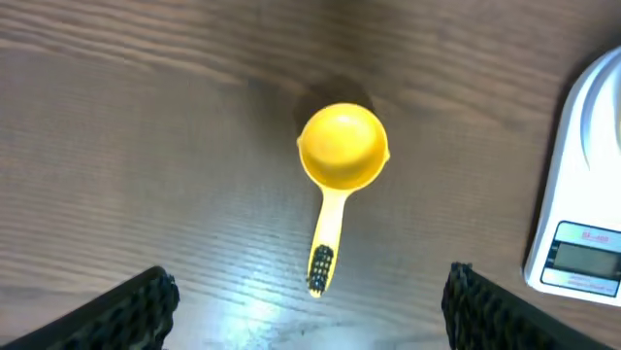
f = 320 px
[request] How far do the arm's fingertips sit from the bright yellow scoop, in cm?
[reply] 16.9 cm
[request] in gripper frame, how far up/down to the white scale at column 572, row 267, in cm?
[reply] Down by 10.7 cm
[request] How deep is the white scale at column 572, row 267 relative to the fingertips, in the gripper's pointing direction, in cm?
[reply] 12.5 cm
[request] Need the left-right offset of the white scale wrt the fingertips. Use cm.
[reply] Right by 21.2 cm
